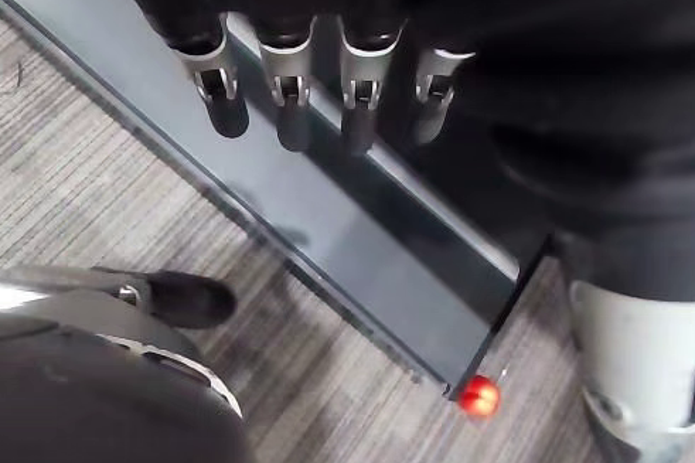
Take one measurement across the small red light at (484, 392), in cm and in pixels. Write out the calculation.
True span ≈ 5.7 cm
Edges: (471, 413), (492, 381)
Span in the image = √((492 - 471)² + (413 - 381)²) = 38 px
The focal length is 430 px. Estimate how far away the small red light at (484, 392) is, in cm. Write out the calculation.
Distance = focal length · true span / span in the image = 430 · 5.7 / 38 = 64.5 cm
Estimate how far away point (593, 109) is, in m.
0.063
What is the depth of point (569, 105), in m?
0.065
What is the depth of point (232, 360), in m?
0.572
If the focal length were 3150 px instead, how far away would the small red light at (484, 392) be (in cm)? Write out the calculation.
Distance = focal length · true span / span in the image = 3150 · 5.7 / 38 = 472.5 cm
